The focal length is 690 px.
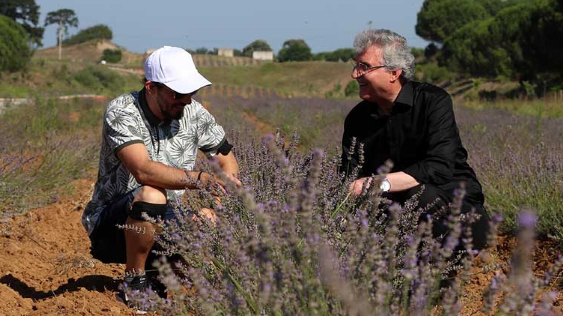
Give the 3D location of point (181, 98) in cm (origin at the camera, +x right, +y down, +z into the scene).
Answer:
(-43, -26, 298)

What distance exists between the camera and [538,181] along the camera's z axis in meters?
4.21

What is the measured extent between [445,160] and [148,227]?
136 centimetres

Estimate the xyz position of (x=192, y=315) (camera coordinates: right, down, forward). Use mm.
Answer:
(-308, 548, 2394)

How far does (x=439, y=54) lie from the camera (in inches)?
2233

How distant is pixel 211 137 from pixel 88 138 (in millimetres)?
5321

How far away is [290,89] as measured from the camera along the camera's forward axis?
5223 cm

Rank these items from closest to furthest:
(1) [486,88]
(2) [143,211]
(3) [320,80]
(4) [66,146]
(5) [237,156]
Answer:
(2) [143,211] < (5) [237,156] < (4) [66,146] < (1) [486,88] < (3) [320,80]

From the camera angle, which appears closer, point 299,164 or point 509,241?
point 299,164

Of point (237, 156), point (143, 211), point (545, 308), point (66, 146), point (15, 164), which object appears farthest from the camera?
point (66, 146)

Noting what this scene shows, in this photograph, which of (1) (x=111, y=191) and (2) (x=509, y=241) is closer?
(1) (x=111, y=191)

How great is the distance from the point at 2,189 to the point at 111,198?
5.66ft

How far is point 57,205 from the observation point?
5.42 metres

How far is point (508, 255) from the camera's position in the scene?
13.5 feet

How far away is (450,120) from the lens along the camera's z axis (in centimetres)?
324

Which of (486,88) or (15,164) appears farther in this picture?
(486,88)

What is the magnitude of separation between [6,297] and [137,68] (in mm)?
64125

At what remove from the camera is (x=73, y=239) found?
458 centimetres

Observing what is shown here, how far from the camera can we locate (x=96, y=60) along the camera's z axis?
3128 inches

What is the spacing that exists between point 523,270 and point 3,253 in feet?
11.2

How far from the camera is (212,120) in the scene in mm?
3431

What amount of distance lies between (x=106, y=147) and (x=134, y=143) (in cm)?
29

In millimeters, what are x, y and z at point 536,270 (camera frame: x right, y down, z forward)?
(1439, 634, 3883)
